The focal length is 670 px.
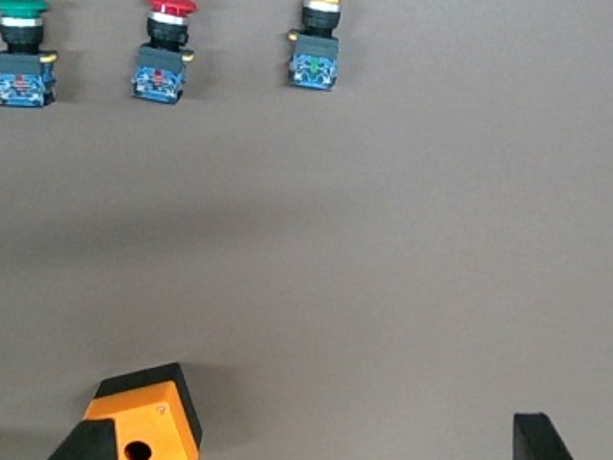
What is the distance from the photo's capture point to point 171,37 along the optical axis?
0.496 m

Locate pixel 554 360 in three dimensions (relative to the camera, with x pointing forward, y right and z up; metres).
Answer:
(0.620, 0.232, -0.122)

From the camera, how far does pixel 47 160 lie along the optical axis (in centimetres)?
54.9

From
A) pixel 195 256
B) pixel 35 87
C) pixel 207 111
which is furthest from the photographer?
pixel 195 256

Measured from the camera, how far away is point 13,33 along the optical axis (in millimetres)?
491

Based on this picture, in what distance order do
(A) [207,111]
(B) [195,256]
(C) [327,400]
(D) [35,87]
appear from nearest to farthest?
(D) [35,87] < (A) [207,111] < (B) [195,256] < (C) [327,400]

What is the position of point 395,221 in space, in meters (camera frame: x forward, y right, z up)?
(0.573, 0.076, 0.008)

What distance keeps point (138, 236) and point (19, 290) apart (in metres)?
0.110

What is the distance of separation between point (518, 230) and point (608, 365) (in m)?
0.170

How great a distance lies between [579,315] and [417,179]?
203mm

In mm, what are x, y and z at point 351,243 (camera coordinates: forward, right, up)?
(578, 39, -11)

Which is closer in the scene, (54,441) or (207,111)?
(207,111)

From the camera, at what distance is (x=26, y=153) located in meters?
0.547

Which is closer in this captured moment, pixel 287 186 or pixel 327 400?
pixel 287 186

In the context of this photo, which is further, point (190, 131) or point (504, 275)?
point (504, 275)

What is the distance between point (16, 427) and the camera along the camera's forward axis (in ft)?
2.050

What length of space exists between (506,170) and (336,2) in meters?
0.203

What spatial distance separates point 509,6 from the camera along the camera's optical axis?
516mm

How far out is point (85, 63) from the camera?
1.724ft

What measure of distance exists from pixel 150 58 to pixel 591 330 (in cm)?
45.4

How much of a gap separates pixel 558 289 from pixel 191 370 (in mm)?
336

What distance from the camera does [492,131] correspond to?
550 mm

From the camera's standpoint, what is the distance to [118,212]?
565 mm
